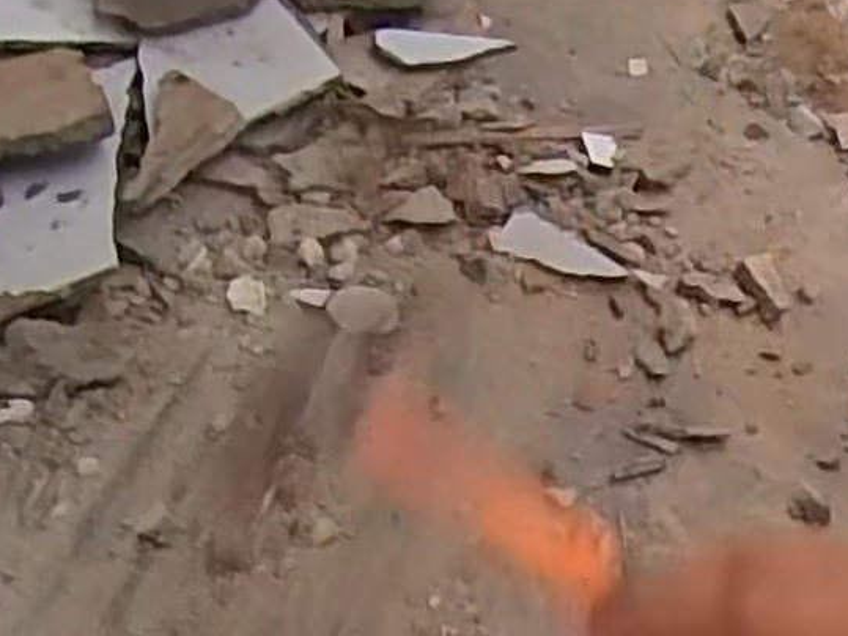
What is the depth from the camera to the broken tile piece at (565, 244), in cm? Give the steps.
Edges: (494, 229), (628, 273)
Real size parallel to the image plane ≈ 8.8 cm
Apparent size = √((628 − 494)² + (273 − 229)²) = 141 px
Focal length ≈ 1210 px
Distance = focal length × real size ÷ apparent size = 1210 × 8.8 ÷ 141 = 75.5 cm
